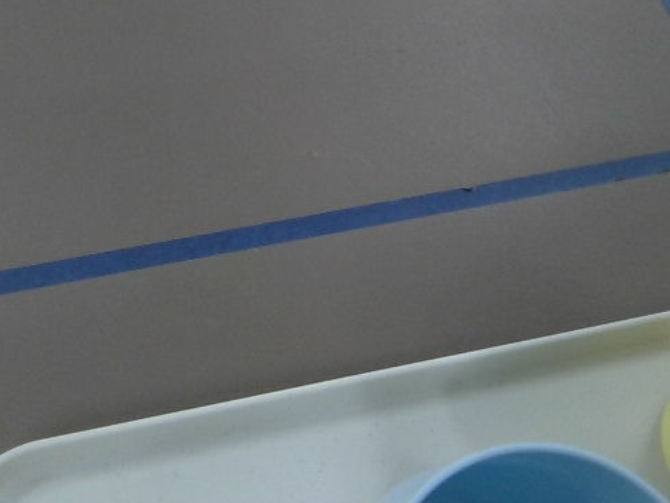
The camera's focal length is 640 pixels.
Q: How far is the spot at (94, 411) from where the picture was taken? No need to be exact. Don't use digits.
A: Twenty-two centimetres.
Q: What distance is the spot at (248, 439) from the camera at? No need to be exact. Don't use digits.
A: Twenty-two centimetres.
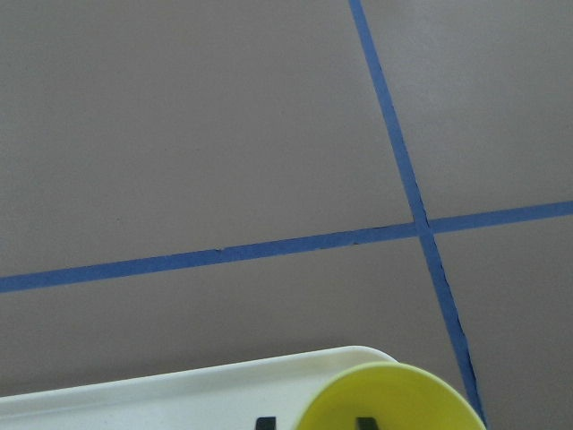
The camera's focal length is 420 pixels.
Q: How far is the spot at (470, 279) from where the picture was taken? No need to be exact. Don't use digits.
A: Twenty-six centimetres.
Q: What distance is the spot at (321, 93) from the camera at? No need to be exact. Don't use digits.
A: Thirty-two centimetres.
